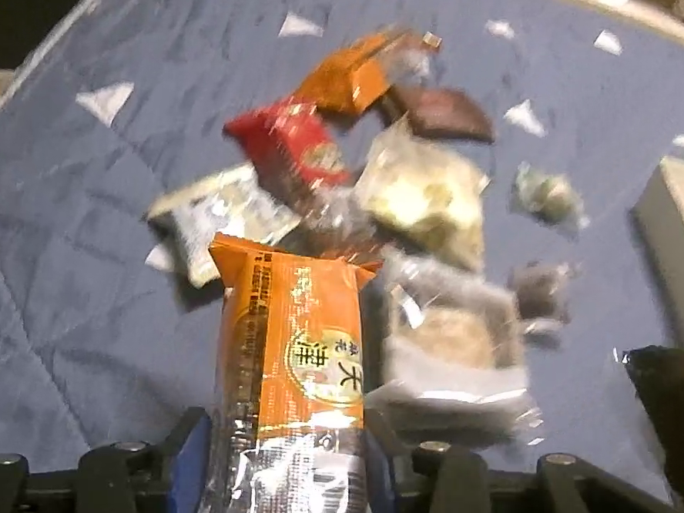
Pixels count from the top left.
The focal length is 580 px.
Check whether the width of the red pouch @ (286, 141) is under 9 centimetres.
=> Yes.
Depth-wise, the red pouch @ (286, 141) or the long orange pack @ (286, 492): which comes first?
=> The long orange pack.
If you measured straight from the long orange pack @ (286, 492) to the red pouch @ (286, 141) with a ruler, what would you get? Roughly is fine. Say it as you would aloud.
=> Twenty-four centimetres.
